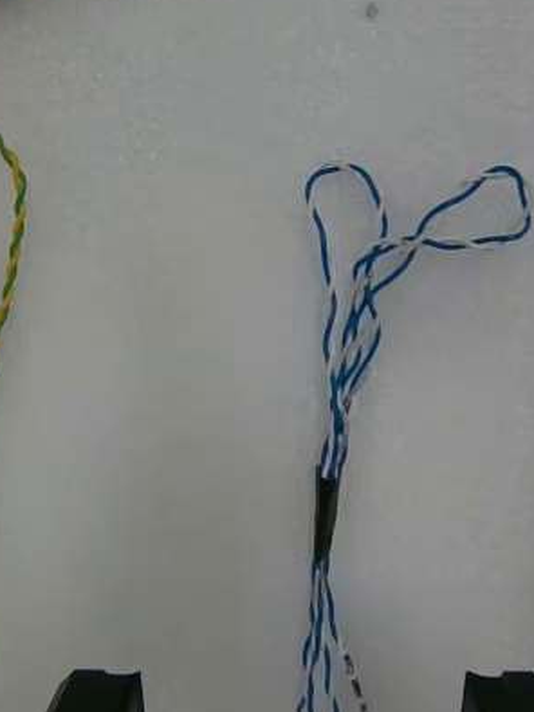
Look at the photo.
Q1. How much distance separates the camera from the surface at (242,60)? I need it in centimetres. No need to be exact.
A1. 14cm

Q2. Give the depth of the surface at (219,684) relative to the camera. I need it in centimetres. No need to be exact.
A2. 17cm

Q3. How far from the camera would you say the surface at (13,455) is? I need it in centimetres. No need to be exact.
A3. 17cm

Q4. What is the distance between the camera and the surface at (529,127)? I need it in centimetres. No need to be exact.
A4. 14cm

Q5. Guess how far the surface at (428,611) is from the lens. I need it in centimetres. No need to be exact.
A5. 16cm

